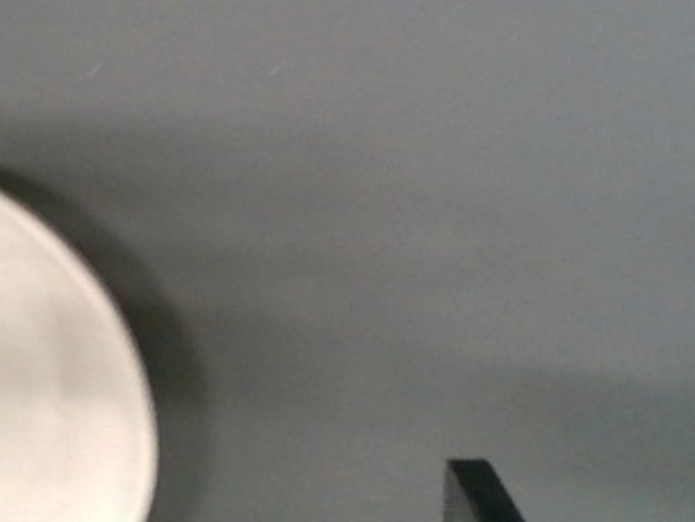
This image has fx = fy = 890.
Find the distance between the point at (78, 99) and the camera. Answer in a sentence. The distance from the camera to the point at (78, 99) is 29.4 centimeters.
How far off is the point at (331, 281) from whoever took this picture? Answer in a sentence. In camera coordinates, the point at (331, 281) has a depth of 30.9 centimeters.
Please verify whether the lens is less than 43 centimeters from the point at (668, 99). (Y/N) Y
What's the distance to the point at (133, 199) from the camera position? Answer in a sentence. The distance from the camera to the point at (133, 199) is 30.6 centimeters.
